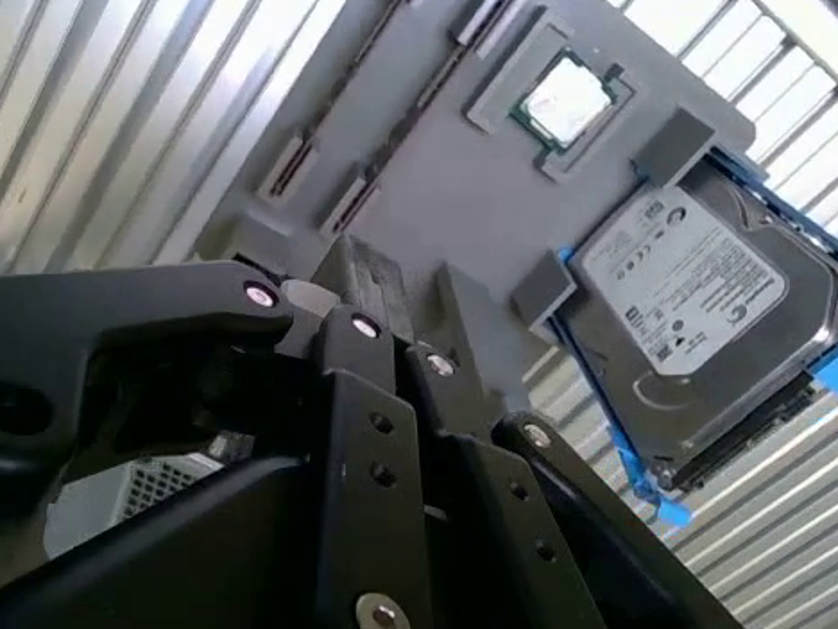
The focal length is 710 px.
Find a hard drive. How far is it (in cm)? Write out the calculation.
Location: (702, 312)
Edge pixels: (609, 405), (796, 226)
Size in the image = √((796 - 609)² + (405 - 226)²) = 259 px
Real size ≈ 10.1 cm
Distance from the camera = focal length · real size / size in the image = 710 · 10.1 / 259 = 27.7 cm
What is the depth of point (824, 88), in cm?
34.4
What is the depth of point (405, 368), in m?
0.122
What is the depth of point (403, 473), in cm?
8.5
